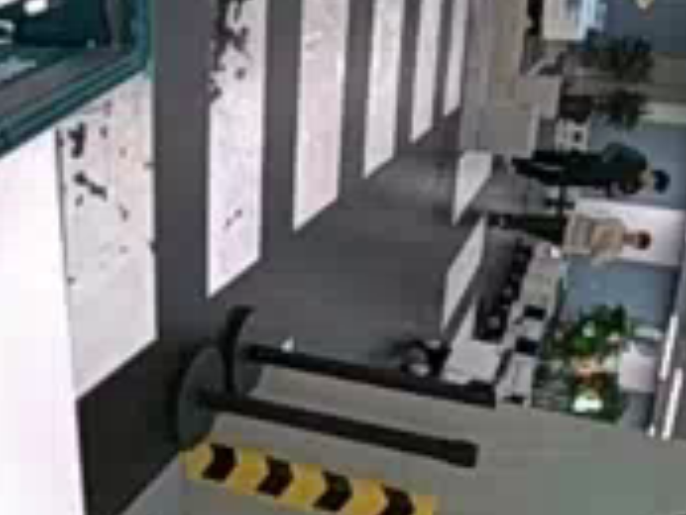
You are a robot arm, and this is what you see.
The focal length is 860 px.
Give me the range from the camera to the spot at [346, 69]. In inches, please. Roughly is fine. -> 144in.
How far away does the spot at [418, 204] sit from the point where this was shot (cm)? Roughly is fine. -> 557cm.
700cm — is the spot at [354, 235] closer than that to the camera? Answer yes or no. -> Yes.
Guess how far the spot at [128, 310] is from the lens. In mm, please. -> 2234mm.
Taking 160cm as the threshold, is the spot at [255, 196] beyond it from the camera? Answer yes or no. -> Yes.
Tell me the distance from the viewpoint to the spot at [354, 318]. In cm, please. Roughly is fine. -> 451cm.
